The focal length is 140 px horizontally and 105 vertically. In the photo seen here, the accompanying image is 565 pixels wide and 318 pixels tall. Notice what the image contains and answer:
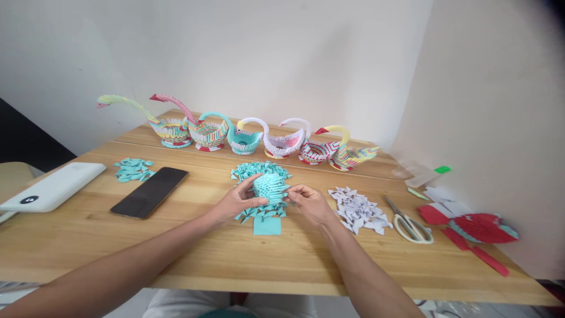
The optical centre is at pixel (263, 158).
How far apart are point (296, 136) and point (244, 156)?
0.711 feet

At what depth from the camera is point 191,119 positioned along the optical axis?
1.476 feet

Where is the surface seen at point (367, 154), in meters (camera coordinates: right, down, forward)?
(0.387, -0.019, 0.517)

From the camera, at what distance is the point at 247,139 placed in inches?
21.27

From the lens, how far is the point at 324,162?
0.584 m

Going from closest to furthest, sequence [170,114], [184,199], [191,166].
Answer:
[184,199]
[191,166]
[170,114]

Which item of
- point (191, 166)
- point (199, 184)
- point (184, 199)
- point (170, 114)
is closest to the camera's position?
point (184, 199)

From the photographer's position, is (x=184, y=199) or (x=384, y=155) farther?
(x=384, y=155)

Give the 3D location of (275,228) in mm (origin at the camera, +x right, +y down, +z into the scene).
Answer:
(27, 213, 316)

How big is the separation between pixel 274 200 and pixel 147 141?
0.520 metres

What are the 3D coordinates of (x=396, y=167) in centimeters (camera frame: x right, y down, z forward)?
(59.5, 5.3, 62.0)

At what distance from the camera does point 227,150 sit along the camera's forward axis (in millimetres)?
527

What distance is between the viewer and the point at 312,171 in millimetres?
537

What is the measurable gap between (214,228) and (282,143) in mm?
427

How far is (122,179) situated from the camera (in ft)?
1.153

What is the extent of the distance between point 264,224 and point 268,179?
15.0 centimetres

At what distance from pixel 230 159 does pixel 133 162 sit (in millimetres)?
275

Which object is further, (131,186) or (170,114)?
(170,114)

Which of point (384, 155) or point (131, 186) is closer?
point (131, 186)

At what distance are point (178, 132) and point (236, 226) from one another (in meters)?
0.401

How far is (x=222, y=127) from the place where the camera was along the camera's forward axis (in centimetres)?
44.6

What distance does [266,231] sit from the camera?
0.308 m

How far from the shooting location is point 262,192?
0.268 m
